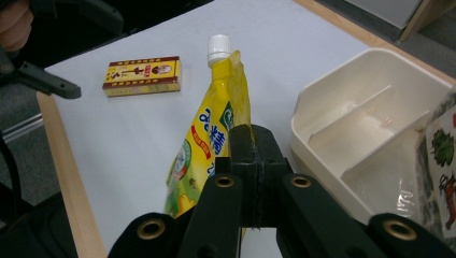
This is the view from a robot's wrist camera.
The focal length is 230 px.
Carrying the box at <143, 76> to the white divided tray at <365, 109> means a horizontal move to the right in the frame.
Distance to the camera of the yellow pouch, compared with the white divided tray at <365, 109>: closer.
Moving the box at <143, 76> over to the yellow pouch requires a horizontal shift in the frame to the right.
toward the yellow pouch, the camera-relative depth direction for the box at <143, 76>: closer
